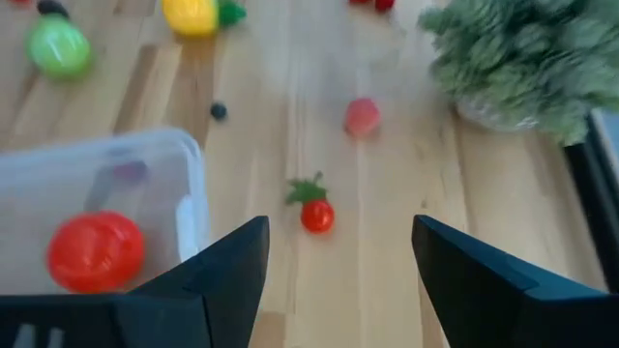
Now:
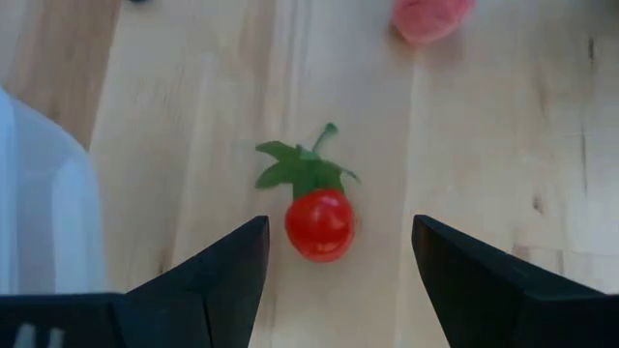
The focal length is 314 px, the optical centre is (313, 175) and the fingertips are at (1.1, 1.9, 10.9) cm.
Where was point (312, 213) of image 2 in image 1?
[314, 209]
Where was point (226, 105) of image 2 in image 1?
[266, 169]
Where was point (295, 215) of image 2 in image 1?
[305, 212]
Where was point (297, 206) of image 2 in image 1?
[306, 208]
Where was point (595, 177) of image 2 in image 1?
[450, 191]
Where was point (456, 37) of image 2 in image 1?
[377, 129]
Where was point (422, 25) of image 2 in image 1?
[359, 125]
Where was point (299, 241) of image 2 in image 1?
[307, 225]
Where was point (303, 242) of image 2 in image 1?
[309, 225]
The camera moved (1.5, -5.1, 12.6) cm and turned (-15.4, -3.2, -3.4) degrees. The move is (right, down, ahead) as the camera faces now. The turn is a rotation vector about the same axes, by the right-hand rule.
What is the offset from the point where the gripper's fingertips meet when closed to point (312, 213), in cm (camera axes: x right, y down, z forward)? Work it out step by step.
In image 1: (314, 209)
Lens distortion: small
Corrected for the turn = (314, 209) rotated by (15.4, 3.2, 3.4) degrees = (332, 125)
Shift in y = 125 − 213 = -88 px
Pixels from centre = 125 − 175 = -50 px
Depth = (focal length × move down − pixels from centre × move ahead) ÷ shift = (314 × (-5.1) − (-50) × 12.6) ÷ (-88) = (-1601.4 − (-630)) ÷ (-88) = -971.4 ÷ (-88) = 11.0 cm
Right of the camera = (x − centre x) × depth ÷ focal length = (312 − 313) × 11.0 ÷ 314 = 0.0 cm
Down from the camera = (y − centre y) × depth ÷ focal length = (213 − 175) × 11.0 ÷ 314 = 1.3 cm
Offset = (right, down, depth) − fingertips = (0.0, 1.3, 11.0) − (1.1, 1.9, 10.9) = (-1.1, -0.6, 0.1) cm
Is that point where the fingertips would close? yes
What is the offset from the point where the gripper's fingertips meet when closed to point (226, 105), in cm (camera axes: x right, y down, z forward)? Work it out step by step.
In image 1: (266, 169)
Lens distortion: small
Corrected for the turn = (266, 169) rotated by (15.4, 3.2, 3.4) degrees = (285, 80)
Shift in x = 285 − 226 = 59 px
Pixels from centre = 285 − 313 = -28 px
Depth = (focal length × move right − pixels from centre × move ahead) ÷ shift = (314 × 1.5 − (-28) × 12.6) ÷ 59 = (471 − (-352.8)) ÷ 59 = 823.8 ÷ 59 = 14.0 cm
Right of the camera = (x − centre x) × depth ÷ focal length = (226 − 313) × 14.0 ÷ 314 = -3.9 cm
Down from the camera = (y − centre y) × depth ÷ focal length = (105 − 175) × 14.0 ÷ 314 = -3.1 cm
Offset = (right, down, depth) − fingertips = (-3.9, -3.1, 14.0) − (1.1, 1.9, 10.9) = (-5.0, -5.0, 3.1) cm
Is that point where the fingertips would close? no
